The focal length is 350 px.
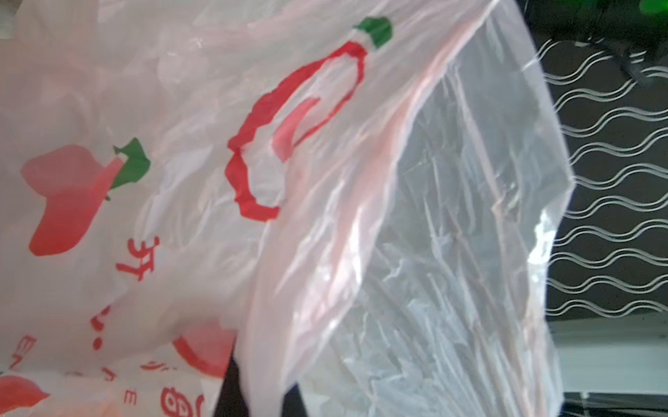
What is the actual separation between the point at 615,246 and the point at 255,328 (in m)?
0.744

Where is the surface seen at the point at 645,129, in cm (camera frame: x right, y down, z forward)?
(43.9, -11.5, 59.4)

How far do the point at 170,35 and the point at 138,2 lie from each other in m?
0.016

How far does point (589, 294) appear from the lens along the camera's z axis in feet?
2.358

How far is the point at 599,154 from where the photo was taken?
630 millimetres

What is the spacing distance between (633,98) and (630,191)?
0.436 feet

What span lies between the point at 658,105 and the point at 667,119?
2.1 cm

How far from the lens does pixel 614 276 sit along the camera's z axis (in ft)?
2.268

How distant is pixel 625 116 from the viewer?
0.597 meters

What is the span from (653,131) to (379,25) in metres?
0.682

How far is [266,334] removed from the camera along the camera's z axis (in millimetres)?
80

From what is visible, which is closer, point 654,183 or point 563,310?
point 654,183

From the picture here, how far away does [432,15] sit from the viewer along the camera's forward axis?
2.76 inches

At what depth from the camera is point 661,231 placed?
2.093 ft

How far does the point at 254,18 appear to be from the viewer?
8.5cm

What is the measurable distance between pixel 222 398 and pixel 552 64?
696mm

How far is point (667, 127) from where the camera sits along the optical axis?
0.583 m

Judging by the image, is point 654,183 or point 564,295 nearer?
point 654,183

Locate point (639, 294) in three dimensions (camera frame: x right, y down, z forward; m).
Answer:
(0.467, 0.117, 0.686)

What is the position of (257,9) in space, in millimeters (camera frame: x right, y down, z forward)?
(-20, -50, 85)
